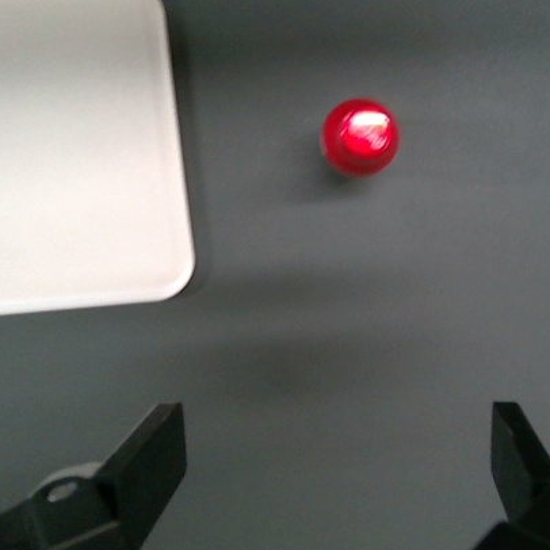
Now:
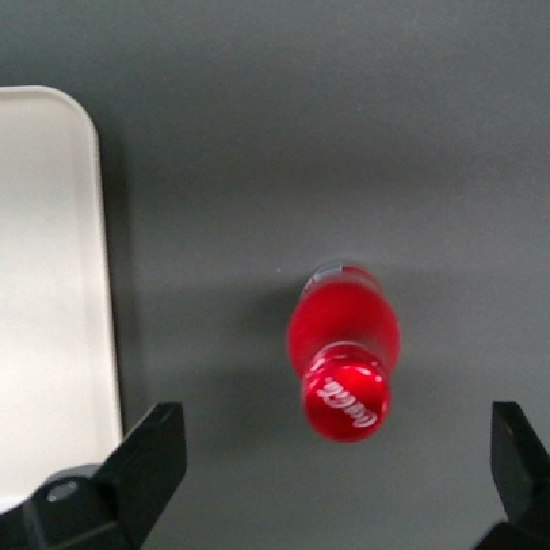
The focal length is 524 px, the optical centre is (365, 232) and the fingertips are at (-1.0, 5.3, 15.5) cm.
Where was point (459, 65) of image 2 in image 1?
out of view
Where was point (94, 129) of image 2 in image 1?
[163, 7]
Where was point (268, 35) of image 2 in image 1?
out of view
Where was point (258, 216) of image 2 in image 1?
[290, 81]
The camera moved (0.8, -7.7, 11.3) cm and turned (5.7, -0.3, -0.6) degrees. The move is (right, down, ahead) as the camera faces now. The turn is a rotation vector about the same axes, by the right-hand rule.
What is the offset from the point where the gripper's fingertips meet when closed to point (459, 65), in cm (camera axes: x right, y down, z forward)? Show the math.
In image 1: out of view, so can't triangulate
Depth: about 34.2 cm
Right of the camera = (x - centre x) * depth / focal length = (459 - 365) * 34.2 / 524 = 6.1 cm
Down from the camera = (y - centre y) * depth / focal length = (65 - 232) * 34.2 / 524 = -10.9 cm
Offset = (right, down, depth) - fingertips = (6.1, -10.9, 34.2) - (-1.0, 5.3, 15.5) = (7.1, -16.2, 18.7) cm
If I closed now, would that point be between the fingertips? no
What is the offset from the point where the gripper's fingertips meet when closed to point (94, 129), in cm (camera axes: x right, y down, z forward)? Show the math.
In image 1: (163, 7)
Lens distortion: small
Without the rotation = (163, 7) rotated by (-5.7, 0.3, 0.6) degrees = (175, 65)
Shift in x = 175 - 94 = 81 px
Pixels from centre = 175 - 365 = -190 px
Depth = (focal length * move right - pixels from centre * move ahead) / shift = (524 * 0.8 - (-190) * 11.3) / 81 = (419.2 - (-2147)) / 81 = 2566.2 / 81 = 31.7 cm
Right of the camera: about -16.6 cm
Down from the camera: about -6.3 cm
Offset = (right, down, depth) - fingertips = (-16.6, -6.3, 31.7) - (-1.0, 5.3, 15.5) = (-15.6, -11.6, 16.2) cm
If I closed now, would that point be between the fingertips? no
